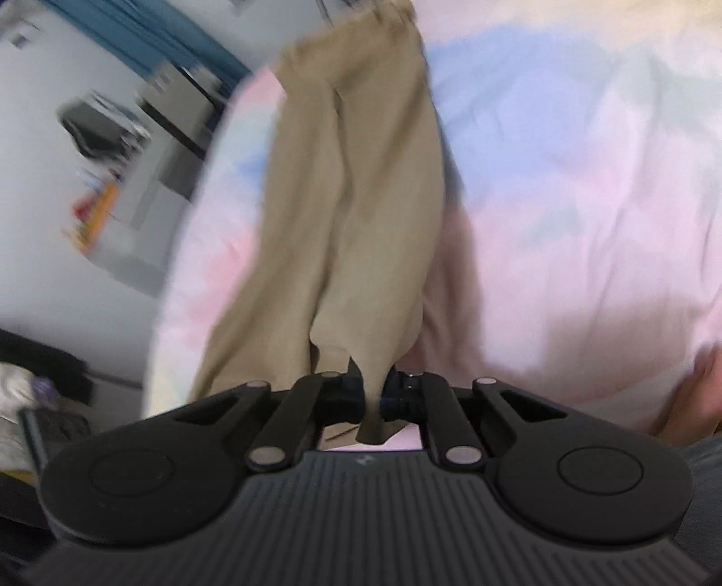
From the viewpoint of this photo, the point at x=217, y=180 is 55.6 centimeters away.
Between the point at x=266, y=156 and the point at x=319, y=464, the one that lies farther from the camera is the point at x=266, y=156.
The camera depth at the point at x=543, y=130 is 21.2 centimeters.
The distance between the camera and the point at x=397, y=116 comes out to 27.6 centimeters.
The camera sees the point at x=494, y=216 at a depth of 21.5 centimeters.
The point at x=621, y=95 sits 17.3 centimeters from the camera.
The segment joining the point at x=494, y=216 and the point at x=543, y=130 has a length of 8.5 centimeters.
